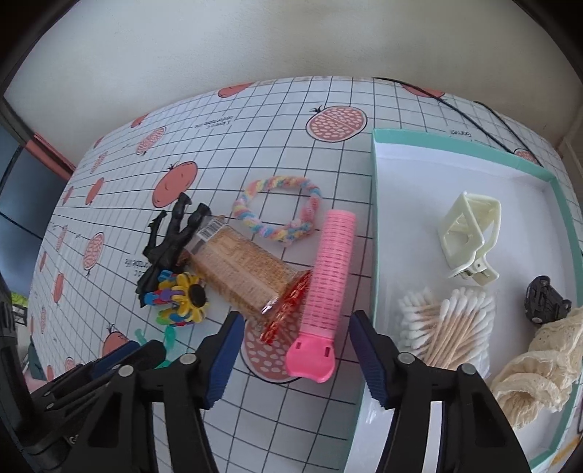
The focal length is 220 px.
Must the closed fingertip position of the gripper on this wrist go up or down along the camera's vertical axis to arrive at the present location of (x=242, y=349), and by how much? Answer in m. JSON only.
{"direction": "down", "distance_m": 0.031}

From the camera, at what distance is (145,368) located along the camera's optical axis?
11.4 cm

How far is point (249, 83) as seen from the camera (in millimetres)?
283

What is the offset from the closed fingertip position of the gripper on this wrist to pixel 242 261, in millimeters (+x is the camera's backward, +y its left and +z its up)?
(-16, 36, 34)

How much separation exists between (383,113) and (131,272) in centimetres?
33.6

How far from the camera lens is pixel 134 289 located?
19.4 cm

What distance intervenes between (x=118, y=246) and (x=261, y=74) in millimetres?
393

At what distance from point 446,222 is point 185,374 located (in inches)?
6.62

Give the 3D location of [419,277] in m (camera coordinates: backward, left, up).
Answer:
(-0.138, -0.086, -0.014)

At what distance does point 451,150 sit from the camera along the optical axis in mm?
147

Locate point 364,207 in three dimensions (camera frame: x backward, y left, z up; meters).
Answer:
(-0.168, -0.055, 0.039)

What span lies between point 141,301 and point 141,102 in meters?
0.607

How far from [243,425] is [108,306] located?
211 mm

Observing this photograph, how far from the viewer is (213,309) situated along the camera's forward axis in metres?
0.167

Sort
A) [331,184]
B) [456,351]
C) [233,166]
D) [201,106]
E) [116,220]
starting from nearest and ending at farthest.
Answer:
[456,351] → [331,184] → [233,166] → [116,220] → [201,106]

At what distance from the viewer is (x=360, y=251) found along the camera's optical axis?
0.157 m

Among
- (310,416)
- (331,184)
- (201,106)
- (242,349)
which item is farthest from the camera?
(201,106)

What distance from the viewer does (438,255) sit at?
13.9 cm

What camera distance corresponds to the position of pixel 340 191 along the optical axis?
0.177 meters

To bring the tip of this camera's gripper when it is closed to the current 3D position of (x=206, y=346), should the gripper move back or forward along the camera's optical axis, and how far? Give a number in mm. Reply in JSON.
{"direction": "back", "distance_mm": 48}

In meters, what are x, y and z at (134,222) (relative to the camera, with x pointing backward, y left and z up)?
(-0.229, 0.205, 0.044)

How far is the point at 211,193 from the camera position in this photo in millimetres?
209

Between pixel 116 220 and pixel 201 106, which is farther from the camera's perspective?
pixel 201 106

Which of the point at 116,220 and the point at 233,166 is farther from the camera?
the point at 116,220

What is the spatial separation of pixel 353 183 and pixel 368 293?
3.60 inches

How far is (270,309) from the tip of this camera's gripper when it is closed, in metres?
0.017

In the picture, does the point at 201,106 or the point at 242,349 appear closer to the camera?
the point at 242,349
